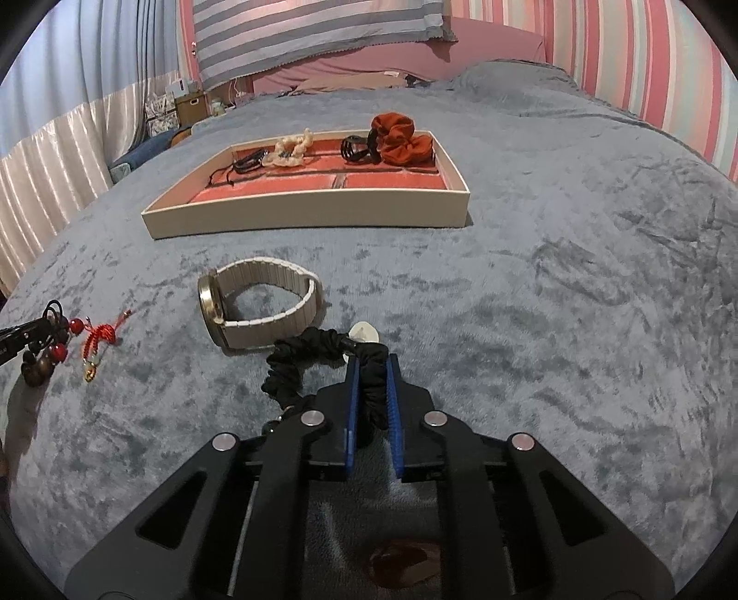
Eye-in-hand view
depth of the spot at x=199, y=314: 17.2 cm
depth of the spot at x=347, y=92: 114.6 cm
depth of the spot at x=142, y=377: 13.6 cm
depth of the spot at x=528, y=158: 36.1 cm
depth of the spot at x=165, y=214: 22.9 cm
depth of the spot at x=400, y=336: 15.7 cm
